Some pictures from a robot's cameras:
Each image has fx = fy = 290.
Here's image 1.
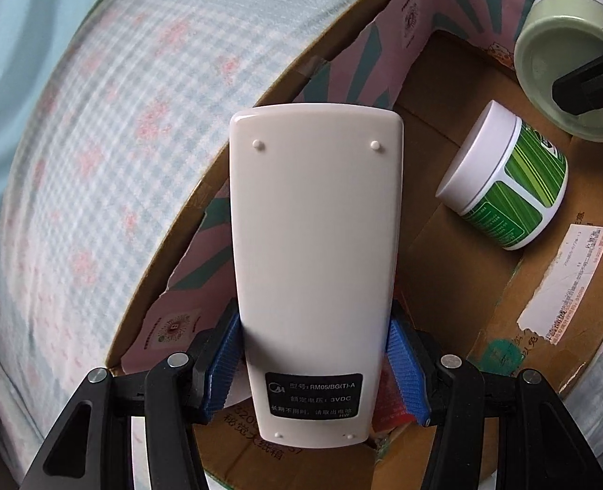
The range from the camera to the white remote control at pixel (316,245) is 3.8in.
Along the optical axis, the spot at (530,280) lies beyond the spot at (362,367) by 0.8in.
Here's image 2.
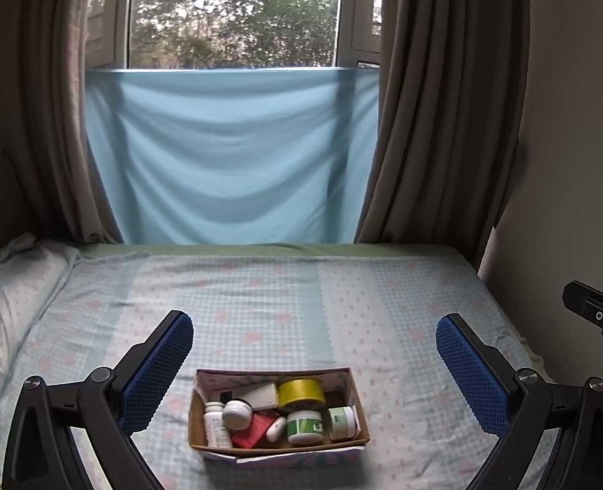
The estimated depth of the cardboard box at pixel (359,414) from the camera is 19.4in.
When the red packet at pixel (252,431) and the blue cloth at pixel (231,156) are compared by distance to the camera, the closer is the red packet.
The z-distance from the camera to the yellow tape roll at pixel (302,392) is 20.9in.
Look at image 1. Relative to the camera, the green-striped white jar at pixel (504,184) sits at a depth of 4.3in.
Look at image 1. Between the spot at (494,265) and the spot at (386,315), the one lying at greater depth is the spot at (494,265).
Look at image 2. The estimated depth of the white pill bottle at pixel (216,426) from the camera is 19.0in.
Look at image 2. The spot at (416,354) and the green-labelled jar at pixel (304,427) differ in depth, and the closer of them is the green-labelled jar at pixel (304,427).
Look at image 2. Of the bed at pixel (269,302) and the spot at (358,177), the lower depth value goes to the bed at pixel (269,302).
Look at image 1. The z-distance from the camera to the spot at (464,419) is 2.1in.
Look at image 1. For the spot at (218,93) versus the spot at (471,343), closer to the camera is the spot at (471,343).
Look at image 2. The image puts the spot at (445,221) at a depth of 41.3in.
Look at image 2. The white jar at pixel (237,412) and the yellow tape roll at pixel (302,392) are 5.4in apart.
